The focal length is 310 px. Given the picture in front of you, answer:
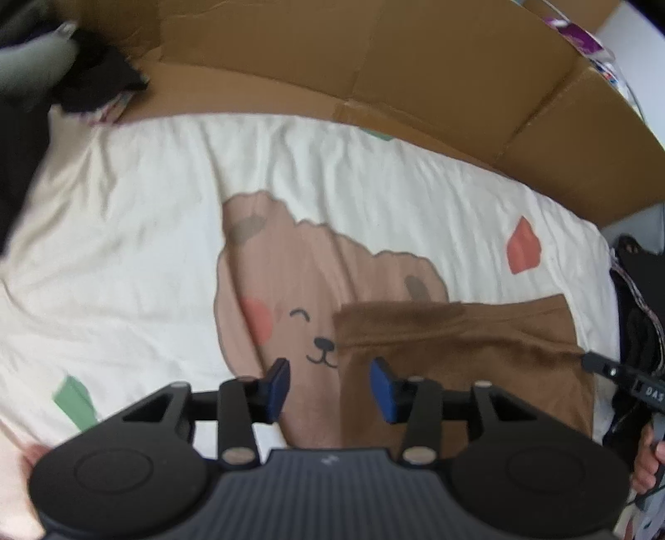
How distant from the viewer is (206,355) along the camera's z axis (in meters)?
0.193

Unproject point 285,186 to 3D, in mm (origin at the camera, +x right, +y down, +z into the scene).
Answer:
(-35, -84, 242)

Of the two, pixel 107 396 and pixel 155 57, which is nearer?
pixel 107 396

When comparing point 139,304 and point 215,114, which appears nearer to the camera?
point 139,304

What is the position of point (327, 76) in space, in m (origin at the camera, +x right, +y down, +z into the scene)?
(-0.002, -0.242, 0.291)

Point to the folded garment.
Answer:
[461,353]

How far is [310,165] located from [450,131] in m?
0.196

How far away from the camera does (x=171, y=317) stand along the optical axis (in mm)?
188

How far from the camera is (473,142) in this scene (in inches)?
12.76

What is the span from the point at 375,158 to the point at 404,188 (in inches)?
1.61

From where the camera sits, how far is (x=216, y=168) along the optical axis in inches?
9.00

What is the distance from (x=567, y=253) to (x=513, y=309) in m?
0.149

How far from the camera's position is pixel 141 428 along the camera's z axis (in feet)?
0.201

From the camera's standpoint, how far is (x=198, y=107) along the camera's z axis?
24.6cm

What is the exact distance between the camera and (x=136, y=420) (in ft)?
0.228

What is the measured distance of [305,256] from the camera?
9.04 inches

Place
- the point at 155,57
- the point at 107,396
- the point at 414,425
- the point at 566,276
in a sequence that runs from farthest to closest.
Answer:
the point at 566,276 > the point at 155,57 > the point at 107,396 > the point at 414,425

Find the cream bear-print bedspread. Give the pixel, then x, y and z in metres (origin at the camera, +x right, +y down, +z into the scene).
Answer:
(166, 233), at (-0.117, -0.041, 0.199)

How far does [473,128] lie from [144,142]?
348 millimetres
